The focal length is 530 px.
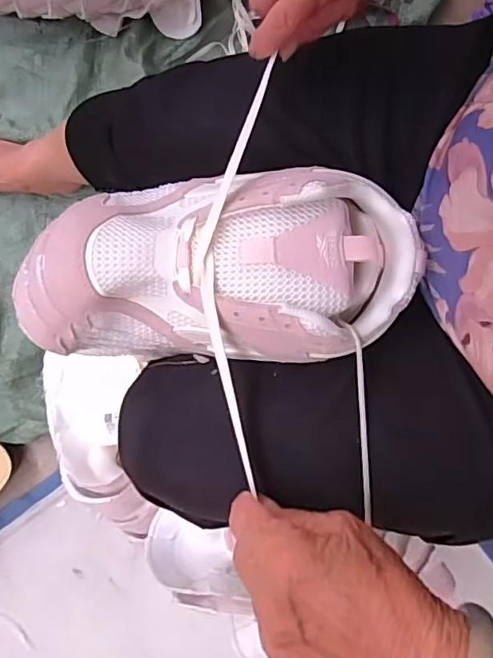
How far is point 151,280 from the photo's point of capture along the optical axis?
0.334m

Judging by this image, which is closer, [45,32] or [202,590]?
[202,590]

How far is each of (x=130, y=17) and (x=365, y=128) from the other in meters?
0.491

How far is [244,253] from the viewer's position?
1.060 feet

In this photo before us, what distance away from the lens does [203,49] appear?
0.700m

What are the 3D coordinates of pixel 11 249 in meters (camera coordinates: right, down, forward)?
(-0.325, -0.117, 0.730)

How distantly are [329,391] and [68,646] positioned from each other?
0.593 meters

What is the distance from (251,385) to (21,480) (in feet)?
1.684

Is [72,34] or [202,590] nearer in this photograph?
[202,590]

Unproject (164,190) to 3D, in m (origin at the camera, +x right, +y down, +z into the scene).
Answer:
(-0.060, -0.103, 0.372)

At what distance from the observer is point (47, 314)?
1.184 feet

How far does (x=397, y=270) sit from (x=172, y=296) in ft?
0.472

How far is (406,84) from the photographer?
0.361 m

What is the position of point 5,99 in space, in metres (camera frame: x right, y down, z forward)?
(-0.342, -0.326, 0.696)

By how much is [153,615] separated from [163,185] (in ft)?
1.970

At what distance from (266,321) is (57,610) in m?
0.607

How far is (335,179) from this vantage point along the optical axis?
0.332m

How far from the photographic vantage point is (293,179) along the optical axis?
0.325 metres

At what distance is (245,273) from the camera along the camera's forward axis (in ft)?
1.060

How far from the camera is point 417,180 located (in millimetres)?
365
